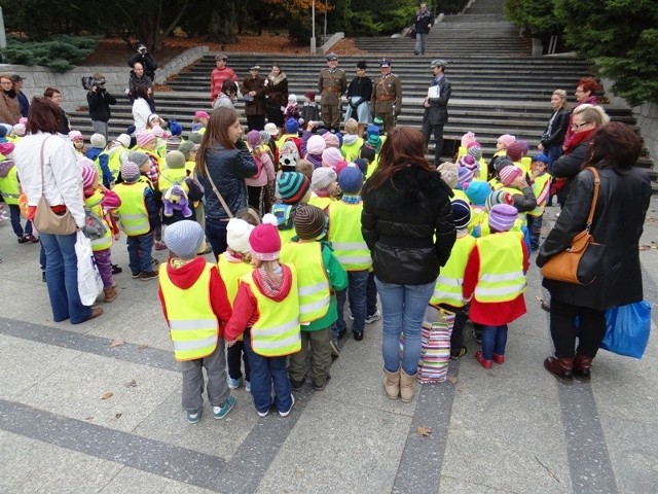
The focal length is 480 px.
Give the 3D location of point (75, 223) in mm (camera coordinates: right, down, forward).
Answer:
(-2303, -210, 4359)

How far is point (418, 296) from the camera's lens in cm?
329

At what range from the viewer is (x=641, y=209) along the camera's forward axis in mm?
3291

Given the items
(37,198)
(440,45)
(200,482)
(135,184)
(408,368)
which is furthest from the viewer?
(440,45)

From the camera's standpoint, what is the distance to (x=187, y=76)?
18.6 metres

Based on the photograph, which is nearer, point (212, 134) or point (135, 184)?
point (212, 134)

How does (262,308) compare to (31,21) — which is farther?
(31,21)

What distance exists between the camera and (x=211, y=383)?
11.0 ft

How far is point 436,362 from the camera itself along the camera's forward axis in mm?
3791

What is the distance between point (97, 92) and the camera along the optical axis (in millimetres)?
10938

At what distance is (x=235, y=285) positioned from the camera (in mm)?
3486

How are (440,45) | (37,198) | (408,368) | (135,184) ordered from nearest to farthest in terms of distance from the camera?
1. (408,368)
2. (37,198)
3. (135,184)
4. (440,45)

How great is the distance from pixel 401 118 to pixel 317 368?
35.5ft

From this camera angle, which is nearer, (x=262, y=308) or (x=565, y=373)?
(x=262, y=308)

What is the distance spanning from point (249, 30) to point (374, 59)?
41.5ft

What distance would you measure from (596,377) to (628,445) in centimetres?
78

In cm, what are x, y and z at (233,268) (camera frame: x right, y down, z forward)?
(-69, 15, 347)

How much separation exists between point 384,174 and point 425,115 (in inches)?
306

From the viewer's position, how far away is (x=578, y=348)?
12.6ft

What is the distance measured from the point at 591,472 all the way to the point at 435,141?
821 centimetres

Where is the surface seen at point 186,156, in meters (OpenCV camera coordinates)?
(-1.98, -1.25, 6.68)

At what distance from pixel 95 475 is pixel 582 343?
141 inches

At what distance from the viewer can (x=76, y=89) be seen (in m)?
15.3
